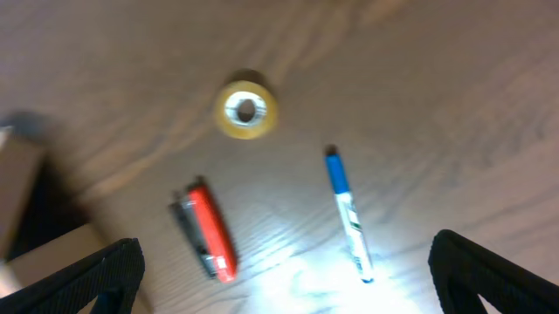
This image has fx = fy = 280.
Prompt: With 12 o'clock as straight ahead, which is closer to the direction of the red box cutter for a viewer at the camera looking where it looks: 9 o'clock or 3 o'clock?
(A) 9 o'clock
(B) 3 o'clock
Response: (A) 9 o'clock

Prompt: A card covers exactly one half of the image, left or right. Which half must it be if the red box cutter is showing?
(A) right
(B) left
Response: (A) right

